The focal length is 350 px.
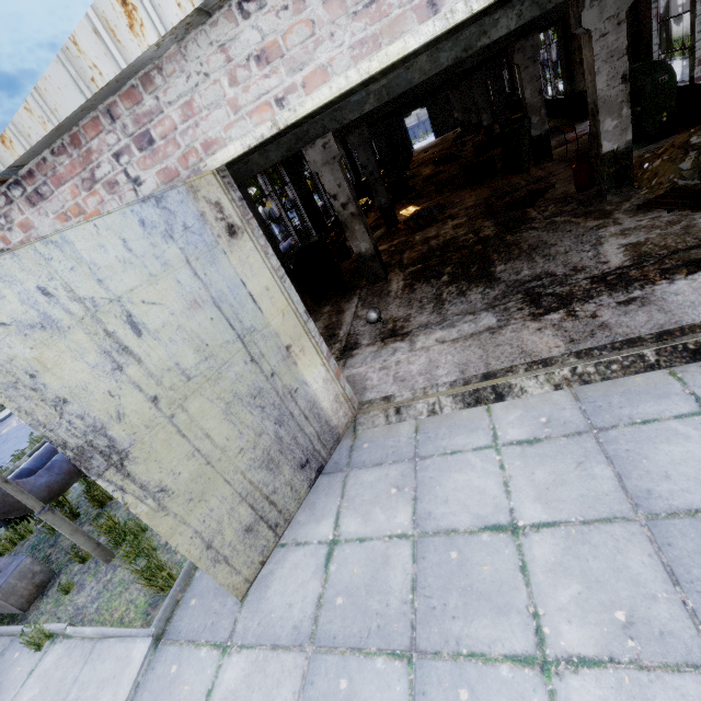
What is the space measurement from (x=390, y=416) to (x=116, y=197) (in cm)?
464

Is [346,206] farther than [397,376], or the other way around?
[346,206]

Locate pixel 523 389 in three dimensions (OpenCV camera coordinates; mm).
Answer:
(2292, 517, 4656)

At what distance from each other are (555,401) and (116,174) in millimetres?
5946

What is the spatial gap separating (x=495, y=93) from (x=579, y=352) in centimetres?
1756

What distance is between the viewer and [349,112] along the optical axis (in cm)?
805

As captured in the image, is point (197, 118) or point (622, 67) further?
point (622, 67)

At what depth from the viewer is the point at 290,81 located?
335 centimetres

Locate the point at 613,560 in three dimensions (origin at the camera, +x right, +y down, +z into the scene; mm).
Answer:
(2131, 1697, 2836)

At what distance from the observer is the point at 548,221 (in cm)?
857

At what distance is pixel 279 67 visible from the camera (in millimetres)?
3303

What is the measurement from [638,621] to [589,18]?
9409mm

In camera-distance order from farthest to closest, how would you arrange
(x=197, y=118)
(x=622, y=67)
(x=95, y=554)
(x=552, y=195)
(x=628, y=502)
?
(x=552, y=195) > (x=622, y=67) > (x=95, y=554) > (x=197, y=118) > (x=628, y=502)

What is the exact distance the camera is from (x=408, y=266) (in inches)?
405

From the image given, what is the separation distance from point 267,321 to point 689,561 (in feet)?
14.4

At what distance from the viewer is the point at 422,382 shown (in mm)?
5590

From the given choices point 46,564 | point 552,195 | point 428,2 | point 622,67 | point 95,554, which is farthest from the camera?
point 552,195

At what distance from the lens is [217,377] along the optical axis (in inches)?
148

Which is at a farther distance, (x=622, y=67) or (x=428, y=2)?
(x=622, y=67)

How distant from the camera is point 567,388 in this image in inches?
173

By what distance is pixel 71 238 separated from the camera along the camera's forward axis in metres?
2.83

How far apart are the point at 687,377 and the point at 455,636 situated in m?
3.63

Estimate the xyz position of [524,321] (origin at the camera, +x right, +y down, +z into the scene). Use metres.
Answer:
(2.85, -0.48, 5.75)
